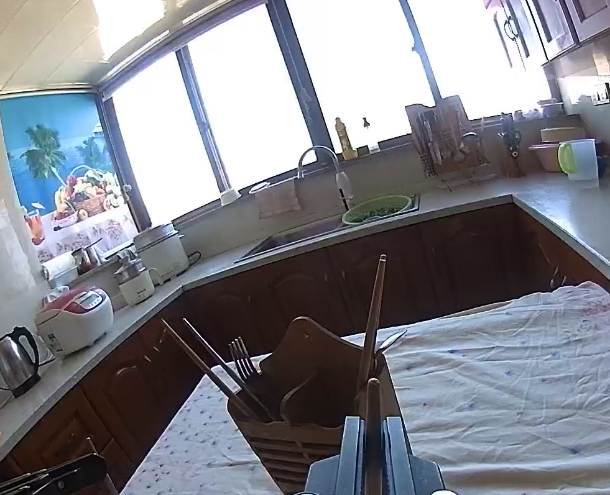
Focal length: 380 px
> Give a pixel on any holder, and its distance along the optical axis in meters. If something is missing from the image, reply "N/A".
column 298, row 437, 0.31 m
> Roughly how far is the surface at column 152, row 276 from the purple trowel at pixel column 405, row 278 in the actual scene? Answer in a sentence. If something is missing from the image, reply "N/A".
N/A
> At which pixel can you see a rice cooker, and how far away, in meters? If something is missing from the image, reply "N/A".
column 73, row 318, 1.21 m
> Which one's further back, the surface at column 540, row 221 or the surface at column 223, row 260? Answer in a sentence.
As for the surface at column 540, row 221 and the surface at column 223, row 260, the farther away is the surface at column 223, row 260.
